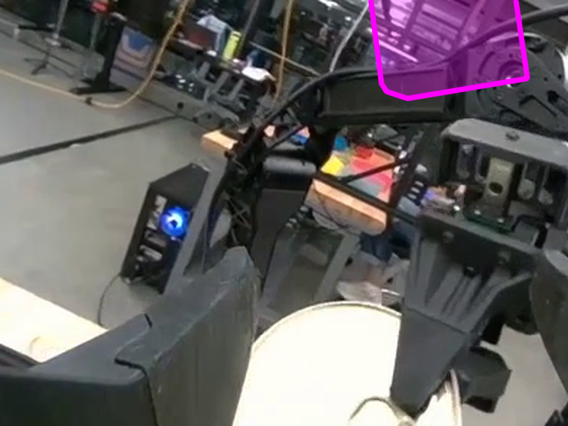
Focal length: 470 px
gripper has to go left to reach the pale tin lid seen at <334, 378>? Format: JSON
{"value": true}

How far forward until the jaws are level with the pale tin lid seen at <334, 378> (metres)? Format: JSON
{"value_m": 0.059}

